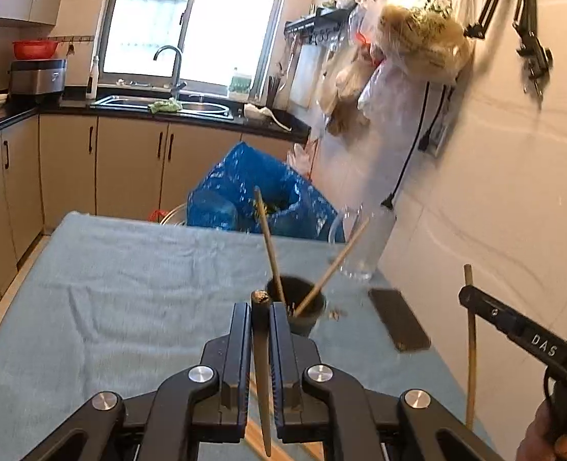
Query: What's the 3D distance the surface at (x=165, y=174) to the surface at (x=214, y=93) (metres)? Return JSON.
Result: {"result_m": 0.762}
Query: How far off is the surface at (x=425, y=305) from the surface at (x=507, y=159) (metres)? Return JSON.
Result: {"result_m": 0.391}
Query: Is the surface at (x=249, y=141) farther from the camera than the surface at (x=507, y=159), or is it the other way around? Return JSON.
Result: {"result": "surface at (x=249, y=141)"}
Query: Compare the depth of the surface at (x=165, y=174) and the surface at (x=214, y=93). Which is farther? Return JSON.
Result: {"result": "surface at (x=214, y=93)"}
Query: What's the as-the-crow-flies distance from the surface at (x=249, y=141) to the surface at (x=389, y=251) (metres)? Return JSON.
Result: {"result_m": 0.961}
